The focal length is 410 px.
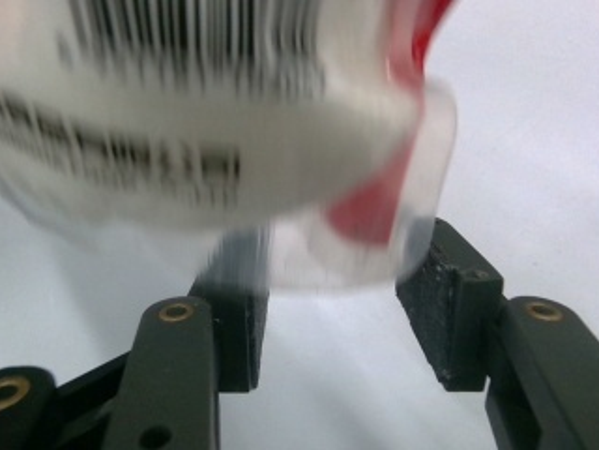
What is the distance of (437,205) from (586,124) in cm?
8.8

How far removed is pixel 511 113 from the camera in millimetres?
213

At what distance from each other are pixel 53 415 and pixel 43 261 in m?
0.196

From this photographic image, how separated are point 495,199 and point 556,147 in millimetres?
45

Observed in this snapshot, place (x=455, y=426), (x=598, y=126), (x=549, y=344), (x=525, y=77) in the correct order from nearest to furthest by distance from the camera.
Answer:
(x=549, y=344) < (x=455, y=426) < (x=598, y=126) < (x=525, y=77)

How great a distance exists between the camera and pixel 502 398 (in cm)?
7.0

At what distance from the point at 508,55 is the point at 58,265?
281 millimetres

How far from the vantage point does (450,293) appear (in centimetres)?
7.6

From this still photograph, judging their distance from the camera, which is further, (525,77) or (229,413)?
(525,77)

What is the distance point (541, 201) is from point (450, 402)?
9.9cm

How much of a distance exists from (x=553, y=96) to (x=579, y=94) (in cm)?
1.2

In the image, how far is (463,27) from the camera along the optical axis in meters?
0.262

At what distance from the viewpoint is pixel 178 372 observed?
5.7 cm

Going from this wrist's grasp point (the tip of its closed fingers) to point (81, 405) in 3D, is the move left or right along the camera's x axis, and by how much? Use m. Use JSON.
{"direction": "left", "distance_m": 0.043}

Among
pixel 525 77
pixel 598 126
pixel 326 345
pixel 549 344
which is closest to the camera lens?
pixel 549 344

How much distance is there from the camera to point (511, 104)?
21.6 cm

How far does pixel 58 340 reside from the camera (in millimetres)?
193

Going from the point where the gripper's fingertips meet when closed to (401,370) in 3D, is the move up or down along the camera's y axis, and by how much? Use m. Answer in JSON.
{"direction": "down", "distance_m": 0.048}

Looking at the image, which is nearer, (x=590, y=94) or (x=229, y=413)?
(x=229, y=413)

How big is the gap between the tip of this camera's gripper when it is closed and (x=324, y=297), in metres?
0.068

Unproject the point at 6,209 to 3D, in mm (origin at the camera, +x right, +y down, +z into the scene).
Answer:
(-183, -10, 253)

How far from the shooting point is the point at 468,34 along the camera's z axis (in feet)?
0.838

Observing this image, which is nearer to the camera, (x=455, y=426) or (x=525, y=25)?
(x=455, y=426)

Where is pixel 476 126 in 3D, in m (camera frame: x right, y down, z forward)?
(0.093, -0.052, 0.213)

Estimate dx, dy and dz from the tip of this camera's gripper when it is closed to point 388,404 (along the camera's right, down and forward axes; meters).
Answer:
(0.023, 0.058, 0.035)

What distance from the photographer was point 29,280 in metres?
0.218

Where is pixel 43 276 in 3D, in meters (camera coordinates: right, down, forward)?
(-0.136, 0.027, 0.217)
